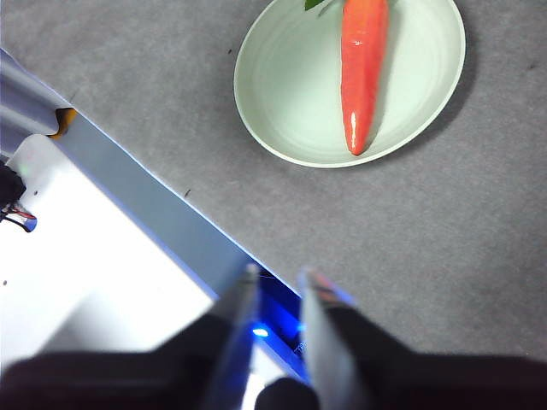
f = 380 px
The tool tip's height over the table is 18.6 centimeters.
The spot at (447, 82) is 1.8 centimeters above the table.
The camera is 31.4 centimeters above the table.
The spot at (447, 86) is 2.0 centimeters above the table.
